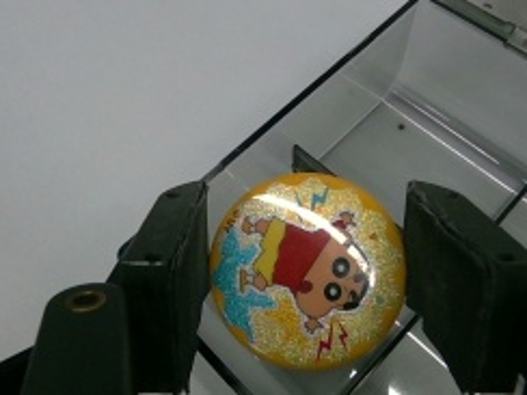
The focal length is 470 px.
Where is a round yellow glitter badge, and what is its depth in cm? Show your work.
Pixel: (307, 257)
Edge pixels: (307, 173), (307, 368)
Apparent span = 368 - 173 = 195 px
Physical span ~ 3.8 cm
Distance = focal length * physical span / apparent span = 470 * 3.8 / 195 = 9.2 cm
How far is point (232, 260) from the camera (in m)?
0.094
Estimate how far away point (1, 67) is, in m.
0.207
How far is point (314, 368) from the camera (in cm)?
8.9
